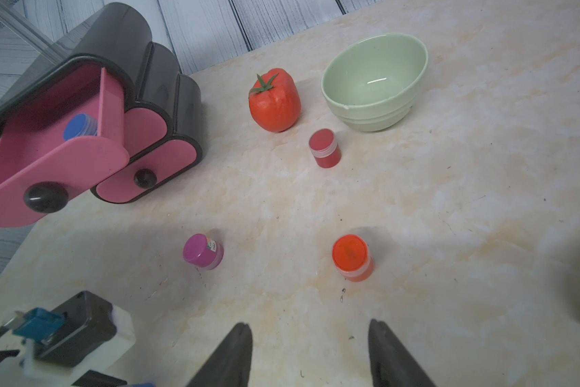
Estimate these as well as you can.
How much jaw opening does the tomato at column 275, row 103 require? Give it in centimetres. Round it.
7 cm

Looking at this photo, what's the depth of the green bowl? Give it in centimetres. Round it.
30 cm

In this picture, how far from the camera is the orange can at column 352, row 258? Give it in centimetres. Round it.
19 cm

